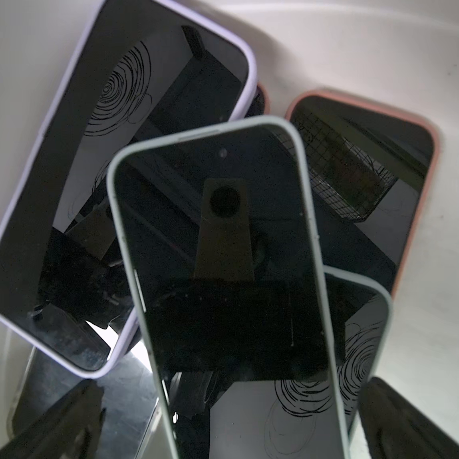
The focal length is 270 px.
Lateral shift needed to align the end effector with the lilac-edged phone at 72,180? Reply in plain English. Probably 3 inches to the left.
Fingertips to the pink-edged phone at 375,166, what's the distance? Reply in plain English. The pink-edged phone at 375,166 is 4 inches away.
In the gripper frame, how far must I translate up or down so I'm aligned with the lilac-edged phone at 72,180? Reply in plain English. Target offset 2 inches up.
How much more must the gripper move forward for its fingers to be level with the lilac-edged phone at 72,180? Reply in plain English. The lilac-edged phone at 72,180 is 2 inches ahead.
